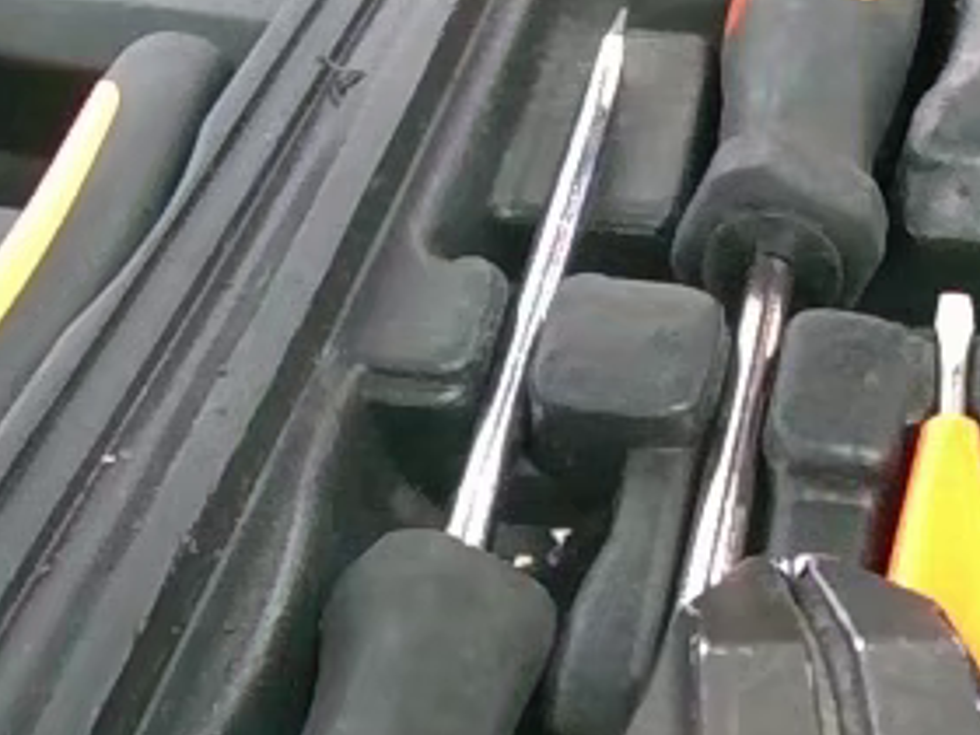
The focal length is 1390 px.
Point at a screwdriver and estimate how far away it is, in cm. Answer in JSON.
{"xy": [778, 232], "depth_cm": 14.6}
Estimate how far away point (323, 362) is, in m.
0.129
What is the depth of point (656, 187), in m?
0.162
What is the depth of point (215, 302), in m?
0.130
